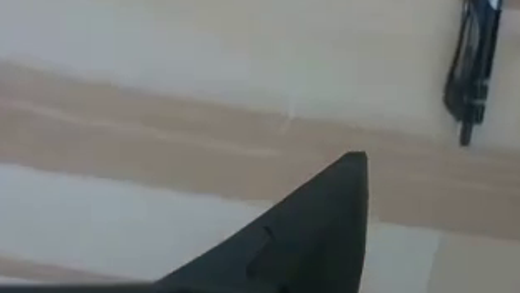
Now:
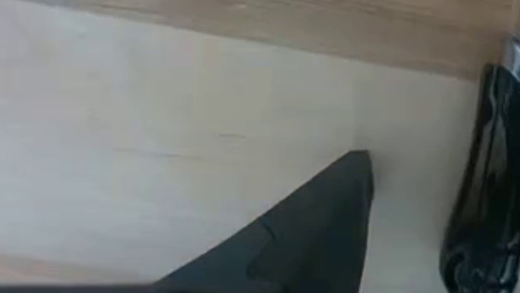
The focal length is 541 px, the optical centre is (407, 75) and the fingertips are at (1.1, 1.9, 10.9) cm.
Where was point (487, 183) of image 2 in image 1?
[468, 52]
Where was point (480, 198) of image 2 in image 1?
[465, 60]
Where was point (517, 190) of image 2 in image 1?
[486, 55]
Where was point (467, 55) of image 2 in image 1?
out of view
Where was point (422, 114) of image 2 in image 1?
[430, 15]
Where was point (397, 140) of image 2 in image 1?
[417, 30]
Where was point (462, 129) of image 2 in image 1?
[453, 23]
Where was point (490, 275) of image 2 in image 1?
[472, 99]
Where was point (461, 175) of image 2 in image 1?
[454, 48]
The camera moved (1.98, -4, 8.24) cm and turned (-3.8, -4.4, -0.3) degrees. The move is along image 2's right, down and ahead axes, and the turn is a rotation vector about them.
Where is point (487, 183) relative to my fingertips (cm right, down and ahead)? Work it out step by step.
Same point in image 1: (468, 52)
Lens distortion: small
Without the rotation = (468, 52) rotated by (3.8, 4.4, 0.3) degrees = (511, 16)
Disparity in y = 16 − 183 = -167 px
Pixels from centre = 16 − 75 = -59 px
Depth = (focal length × move down − pixels from centre × move ahead) ÷ disparity = (541 × (-4) − (-59) × 8.24) ÷ (-167) = (-2164 − (-486.16)) ÷ (-167) = -1677.84 ÷ (-167) = 10.0 cm
Right of the camera = (x − centre x) × depth ÷ focal length = (487 − 407) × 10.0 ÷ 541 = 1.5 cm
Down from the camera = (y − centre y) × depth ÷ focal length = (183 − 75) × 10.0 ÷ 541 = 2.0 cm
Offset = (right, down, depth) − fingertips = (1.5, 2.0, 10.0) − (1.1, 1.9, 10.9) = (0.4, 0.1, -0.9) cm
Between the fingers? yes
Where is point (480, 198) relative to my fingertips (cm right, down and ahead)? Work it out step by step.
Same point in image 1: (465, 60)
Lens distortion: small
Without the rotation = (465, 60) rotated by (3.8, 4.4, 0.3) degrees = (508, 24)
Disparity in y = 24 − 198 = -174 px
Pixels from centre = 24 − 75 = -51 px
Depth = (focal length × move down − pixels from centre × move ahead) ÷ disparity = (541 × (-4) − (-51) × 8.24) ÷ (-174) = (-2164 − (-420.24)) ÷ (-174) = -1743.76 ÷ (-174) = 10.0 cm
Right of the camera = (x − centre x) × depth ÷ focal length = (480 − 407) × 10.0 ÷ 541 = 1.3 cm
Down from the camera = (y − centre y) × depth ÷ focal length = (198 − 75) × 10.0 ÷ 541 = 2.3 cm
Offset = (right, down, depth) − fingertips = (1.3, 2.3, 10.0) − (1.1, 1.9, 10.9) = (0.2, 0.4, -0.9) cm
Between the fingers? yes
